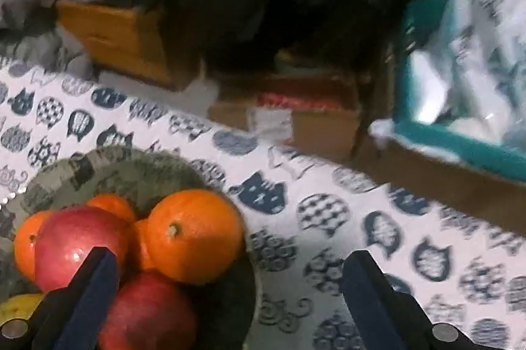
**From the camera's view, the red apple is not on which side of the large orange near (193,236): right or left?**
right

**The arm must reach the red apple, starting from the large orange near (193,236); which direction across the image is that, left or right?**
left

